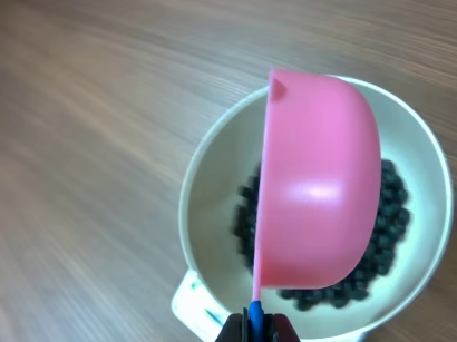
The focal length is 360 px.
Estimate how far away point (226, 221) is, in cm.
27.8
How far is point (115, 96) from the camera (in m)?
0.458
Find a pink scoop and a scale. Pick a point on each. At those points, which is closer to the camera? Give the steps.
Pink scoop: pixel (321, 168), depth ≈ 8.8 cm
Scale: pixel (200, 312), depth ≈ 32.0 cm
Compare the depths: 8.8 < 32.0
Closer to the camera: pink scoop
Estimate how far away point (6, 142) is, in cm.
52.3
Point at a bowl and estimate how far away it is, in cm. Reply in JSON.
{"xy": [226, 155], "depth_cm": 27.1}
